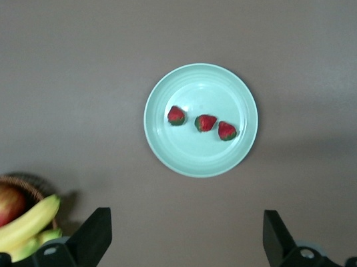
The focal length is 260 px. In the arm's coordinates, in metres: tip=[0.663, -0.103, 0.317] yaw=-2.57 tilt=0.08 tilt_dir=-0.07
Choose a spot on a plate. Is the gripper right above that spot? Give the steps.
Plate: pixel (201, 157)
Spot straight below the gripper: (210, 153)
Gap right in the picture: about -0.017 m
Gap up in the picture: about -0.006 m
Picture right, in the arm's axes = (cos(yaw), sin(yaw)) = (cos(-2.57), sin(-2.57)) = (-0.841, -0.541)
Picture up, in the arm's axes = (-sin(yaw), cos(yaw)) = (0.541, -0.841)
Move = gap right * picture right + gap up * picture up = -0.017 * (-0.841, -0.541) + (-0.006) * (0.541, -0.841) = (0.011, 0.014) m
Target = tip + move = (0.663, -0.103) + (0.011, 0.014) = (0.674, -0.089) m
Distance to move = sqrt(0.011^2 + 0.014^2) = 0.018 m
Lined up (within 0.02 m)? 0.018 < 0.02, so yes
